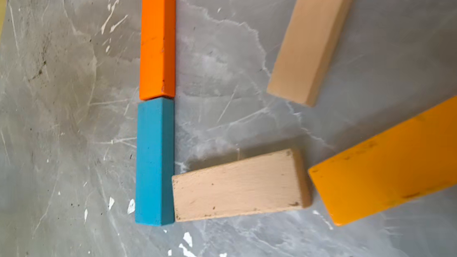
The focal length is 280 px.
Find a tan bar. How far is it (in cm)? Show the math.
Pixel: (315, 29)
Endpoints: (291, 16), (341, 34)
Span in the image = sqrt((341 - 291)**2 + (34 - 16)**2) = 53 px
Physical span ~ 2.8 cm
Distance from the camera = focal length * physical span / span in the image = 280 * 2.8 / 53 = 14.8 cm
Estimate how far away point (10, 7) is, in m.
0.510
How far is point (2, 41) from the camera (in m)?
0.513
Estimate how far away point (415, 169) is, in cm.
12.0
